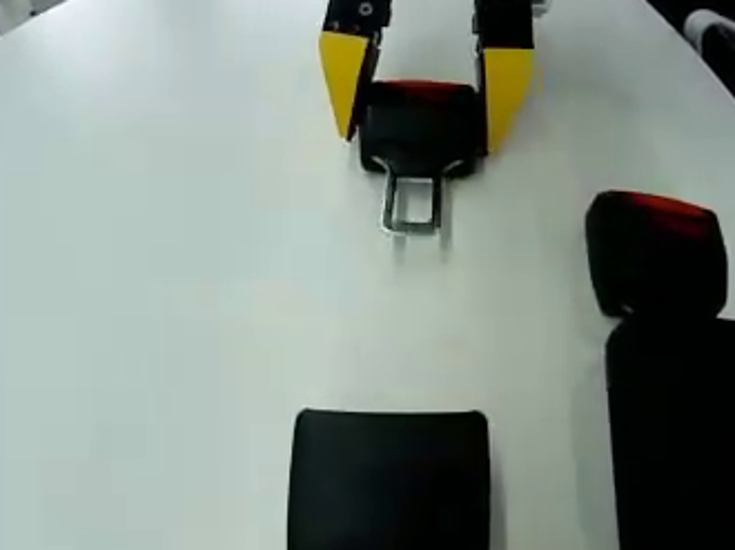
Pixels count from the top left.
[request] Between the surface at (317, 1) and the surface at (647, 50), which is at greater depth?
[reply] surface at (317, 1)
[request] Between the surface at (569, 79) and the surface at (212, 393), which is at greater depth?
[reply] surface at (569, 79)
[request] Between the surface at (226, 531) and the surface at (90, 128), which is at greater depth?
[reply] surface at (90, 128)
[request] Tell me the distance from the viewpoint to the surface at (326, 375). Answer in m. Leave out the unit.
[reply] 0.151
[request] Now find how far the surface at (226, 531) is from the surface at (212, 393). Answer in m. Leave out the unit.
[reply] 0.047
